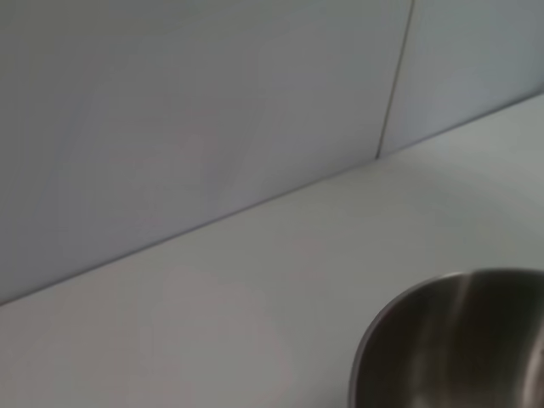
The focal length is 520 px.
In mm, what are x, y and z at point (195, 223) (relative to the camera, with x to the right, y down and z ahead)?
(-61, 15, 441)

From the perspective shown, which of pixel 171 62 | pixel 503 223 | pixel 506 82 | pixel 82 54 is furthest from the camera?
pixel 506 82

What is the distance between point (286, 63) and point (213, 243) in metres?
0.16

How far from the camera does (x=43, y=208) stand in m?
0.34

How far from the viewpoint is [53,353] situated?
333mm

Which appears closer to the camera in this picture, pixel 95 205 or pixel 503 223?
pixel 95 205

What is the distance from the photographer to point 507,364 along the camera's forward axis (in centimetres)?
31.4

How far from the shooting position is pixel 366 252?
43.5 centimetres

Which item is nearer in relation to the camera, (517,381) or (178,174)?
(517,381)

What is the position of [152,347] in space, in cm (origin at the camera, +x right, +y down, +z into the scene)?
(-7.4, 9.2, 34.0)

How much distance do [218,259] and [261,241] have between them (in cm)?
4.2

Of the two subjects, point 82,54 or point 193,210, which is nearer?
point 82,54

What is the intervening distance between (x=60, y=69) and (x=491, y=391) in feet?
1.04

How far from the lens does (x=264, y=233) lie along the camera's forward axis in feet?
1.47

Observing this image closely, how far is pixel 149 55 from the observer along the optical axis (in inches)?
13.05

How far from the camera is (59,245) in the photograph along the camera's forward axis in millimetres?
369

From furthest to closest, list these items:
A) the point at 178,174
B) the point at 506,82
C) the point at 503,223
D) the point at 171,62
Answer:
the point at 506,82 > the point at 503,223 > the point at 178,174 > the point at 171,62

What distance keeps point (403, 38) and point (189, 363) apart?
34.5cm

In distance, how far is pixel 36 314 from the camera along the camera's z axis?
0.36m

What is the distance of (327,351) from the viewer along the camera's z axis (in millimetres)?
346

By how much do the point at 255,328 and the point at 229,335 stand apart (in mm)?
19

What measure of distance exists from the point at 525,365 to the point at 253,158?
25.1cm

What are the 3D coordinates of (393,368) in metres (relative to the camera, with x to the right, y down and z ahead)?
(0.070, 0.089, 0.287)
